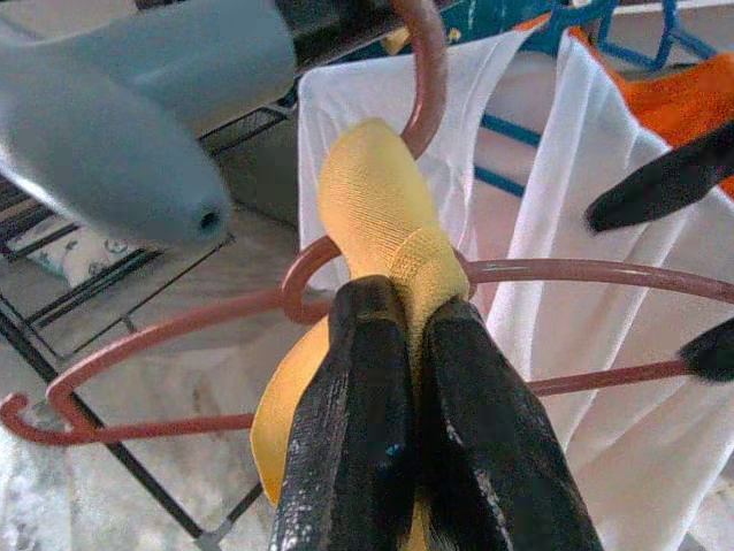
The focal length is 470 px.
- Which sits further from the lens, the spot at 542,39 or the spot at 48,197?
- The spot at 542,39
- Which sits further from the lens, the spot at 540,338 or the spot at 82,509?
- The spot at 82,509
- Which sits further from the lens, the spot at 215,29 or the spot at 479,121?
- The spot at 479,121
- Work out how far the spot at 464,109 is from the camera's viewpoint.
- 0.283 meters
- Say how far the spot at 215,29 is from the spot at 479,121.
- 0.234 meters
